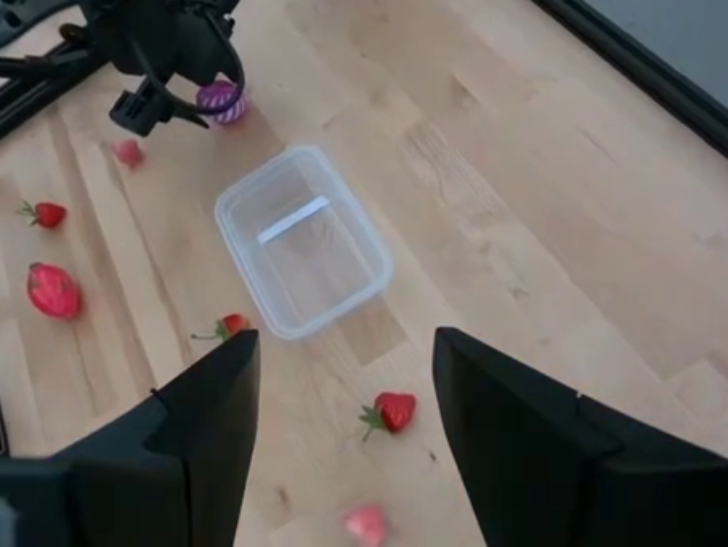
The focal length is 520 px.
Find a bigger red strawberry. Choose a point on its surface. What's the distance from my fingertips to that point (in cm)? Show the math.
Where the fingertips would meet: pixel (344, 350), depth ≈ 10.9 cm
Bigger red strawberry: pixel (53, 291), depth ≈ 56.1 cm
Ahead = object depth − fingertip depth = 56.1 − 10.9 = 45.2 cm
Right of the fingertips ≈ -27.3 cm
Down from the fingertips ≈ 1.3 cm
Total distance = √(ahead² + right² + down²) = √(45.2² + (-27.3)² + 1.3²) = 52.8 cm
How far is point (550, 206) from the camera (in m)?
0.46
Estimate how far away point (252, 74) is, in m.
0.63
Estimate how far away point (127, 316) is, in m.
0.56
